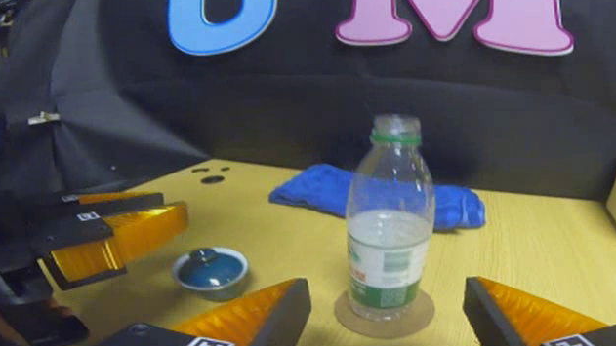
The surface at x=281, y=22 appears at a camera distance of 46.4 centimetres.
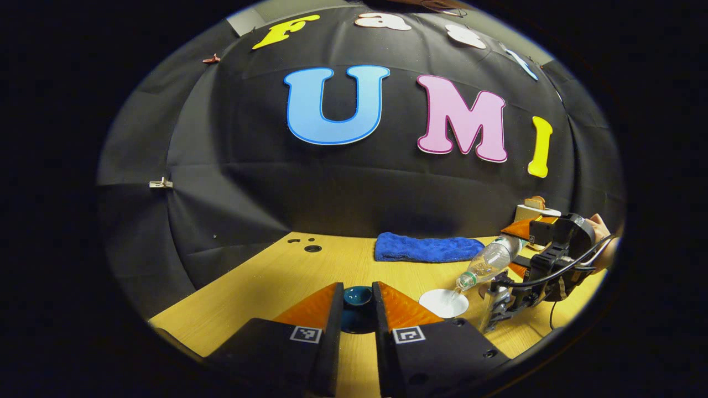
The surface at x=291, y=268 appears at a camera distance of 40.4 centimetres.
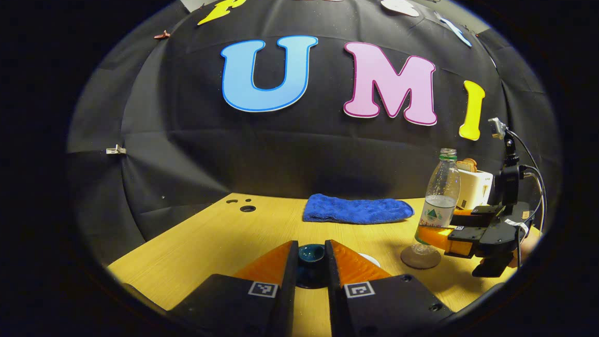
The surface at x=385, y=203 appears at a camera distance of 52.0 centimetres.
